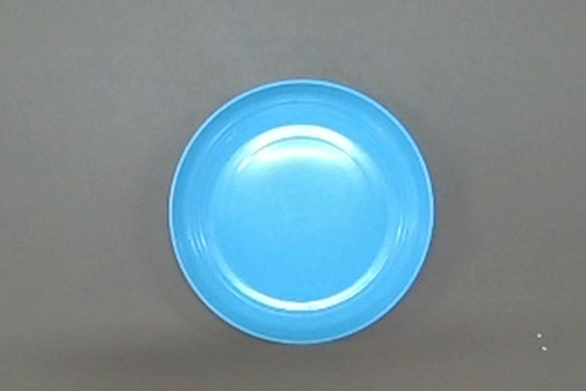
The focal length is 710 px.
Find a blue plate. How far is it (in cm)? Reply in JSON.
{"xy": [300, 204], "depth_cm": 55.0}
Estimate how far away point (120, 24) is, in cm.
53.7
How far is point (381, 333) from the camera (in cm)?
57.3
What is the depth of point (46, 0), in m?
0.534
